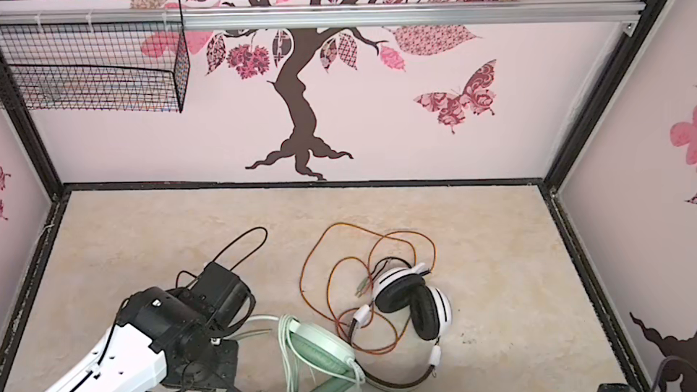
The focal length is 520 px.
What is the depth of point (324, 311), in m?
1.020
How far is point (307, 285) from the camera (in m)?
1.059
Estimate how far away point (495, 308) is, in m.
1.034
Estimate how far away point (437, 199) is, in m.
1.208
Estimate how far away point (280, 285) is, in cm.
106.8
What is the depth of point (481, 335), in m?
0.994
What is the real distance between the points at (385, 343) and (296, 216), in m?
0.353
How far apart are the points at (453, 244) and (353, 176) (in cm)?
28.5
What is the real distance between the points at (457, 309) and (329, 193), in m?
0.399
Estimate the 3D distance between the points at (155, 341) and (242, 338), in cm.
27.2
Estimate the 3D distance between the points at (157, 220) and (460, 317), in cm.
66.9
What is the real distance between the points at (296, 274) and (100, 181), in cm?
54.9
